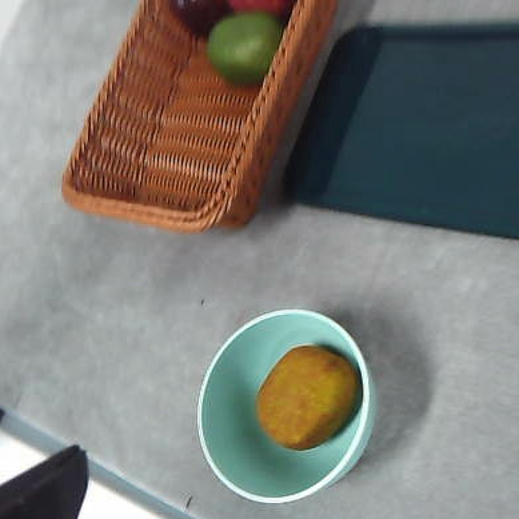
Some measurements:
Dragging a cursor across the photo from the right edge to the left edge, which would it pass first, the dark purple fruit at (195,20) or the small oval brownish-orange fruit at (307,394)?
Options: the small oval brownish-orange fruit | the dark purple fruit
the small oval brownish-orange fruit
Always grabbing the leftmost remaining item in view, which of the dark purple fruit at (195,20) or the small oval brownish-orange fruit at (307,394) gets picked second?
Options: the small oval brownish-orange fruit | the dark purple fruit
the small oval brownish-orange fruit
